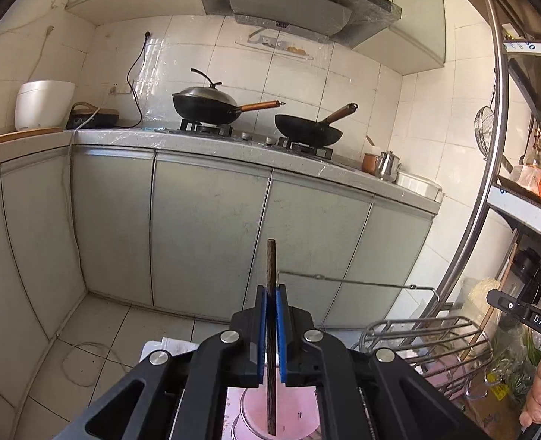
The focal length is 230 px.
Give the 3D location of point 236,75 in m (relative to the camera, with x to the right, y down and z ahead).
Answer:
(-0.188, -0.801, 1.081)

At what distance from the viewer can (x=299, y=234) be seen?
82.5 centimetres

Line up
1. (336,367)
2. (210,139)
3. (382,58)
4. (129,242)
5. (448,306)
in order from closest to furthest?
(336,367), (448,306), (210,139), (129,242), (382,58)

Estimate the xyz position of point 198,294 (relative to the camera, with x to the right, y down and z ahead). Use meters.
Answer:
(-0.298, 0.301, 0.876)

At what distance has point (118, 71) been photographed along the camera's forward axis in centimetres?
93.6

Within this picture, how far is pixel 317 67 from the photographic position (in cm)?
110.2

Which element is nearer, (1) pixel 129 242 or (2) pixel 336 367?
(2) pixel 336 367

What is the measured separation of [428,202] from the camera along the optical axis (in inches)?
32.90

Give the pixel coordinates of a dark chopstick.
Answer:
(271, 279)

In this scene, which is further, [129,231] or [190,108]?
[190,108]

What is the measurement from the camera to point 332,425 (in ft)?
0.13

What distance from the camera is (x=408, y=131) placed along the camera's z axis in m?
1.11

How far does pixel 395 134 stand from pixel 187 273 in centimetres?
140.9

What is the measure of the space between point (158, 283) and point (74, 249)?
0.42 meters

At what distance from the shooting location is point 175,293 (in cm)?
86.4

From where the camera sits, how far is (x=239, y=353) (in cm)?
7.2

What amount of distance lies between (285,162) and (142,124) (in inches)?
37.08

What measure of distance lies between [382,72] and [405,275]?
1236 millimetres
